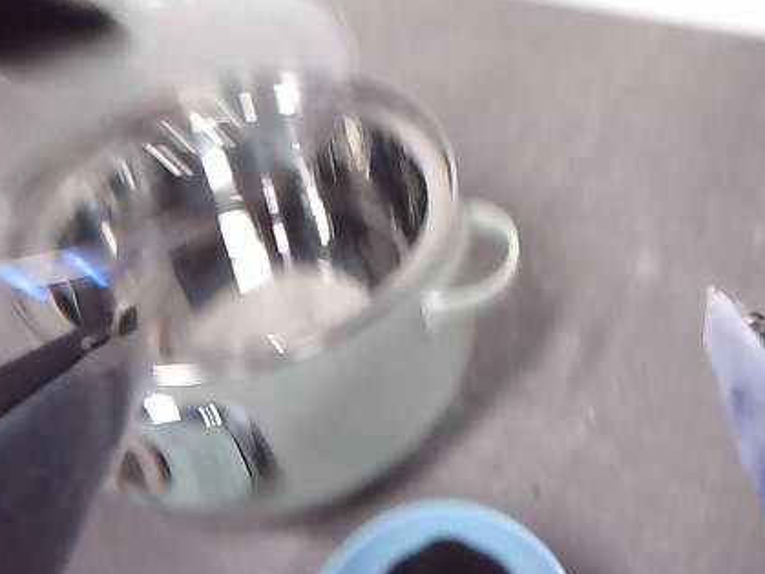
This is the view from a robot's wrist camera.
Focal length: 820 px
[request] how much do i slide the jaws over and up or down so they're lined up on the plate near (355, 567)
1) left 35 mm / down 229 mm 2) right 35 mm / down 229 mm 3) left 35 mm / up 229 mm 4) right 35 mm / up 229 mm
[reply] 1
[request] Please find the distance between the steamer near (294, 284) and the gripper's fingertips.
1) 250 mm 2) 430 mm
[reply] 2
